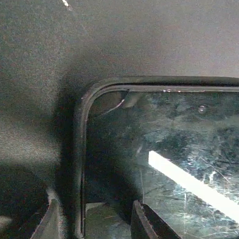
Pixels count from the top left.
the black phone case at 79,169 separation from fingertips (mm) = 20
